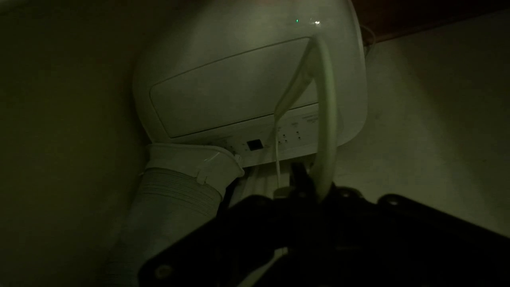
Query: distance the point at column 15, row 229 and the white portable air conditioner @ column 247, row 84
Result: 36.5 cm
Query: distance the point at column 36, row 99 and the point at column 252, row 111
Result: 30.5 cm
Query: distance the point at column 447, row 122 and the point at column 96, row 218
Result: 69.0 cm
